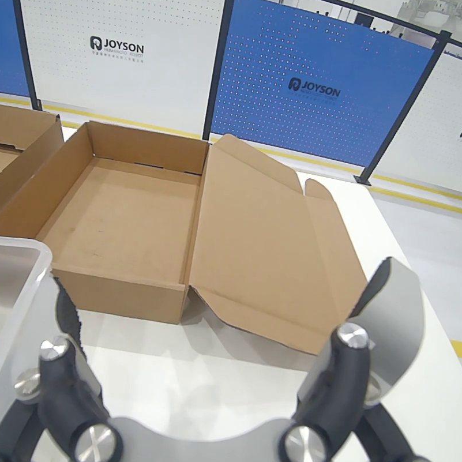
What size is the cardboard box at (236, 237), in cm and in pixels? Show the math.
Physical size ≈ 48.3 cm
Opposite edges: (16, 195), (358, 261)
Apparent size = √((358 - 16)² + (261 - 195)²) = 348 px
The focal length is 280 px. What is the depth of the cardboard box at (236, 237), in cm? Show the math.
Distance = focal length × physical size / apparent size = 280 × 48.3 / 348 = 38.9 cm
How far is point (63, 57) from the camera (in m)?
2.041
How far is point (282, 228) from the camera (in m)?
0.411
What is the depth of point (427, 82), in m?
1.855
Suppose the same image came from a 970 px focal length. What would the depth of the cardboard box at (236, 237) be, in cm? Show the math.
Distance = focal length × physical size / apparent size = 970 × 48.3 / 348 = 134.6 cm
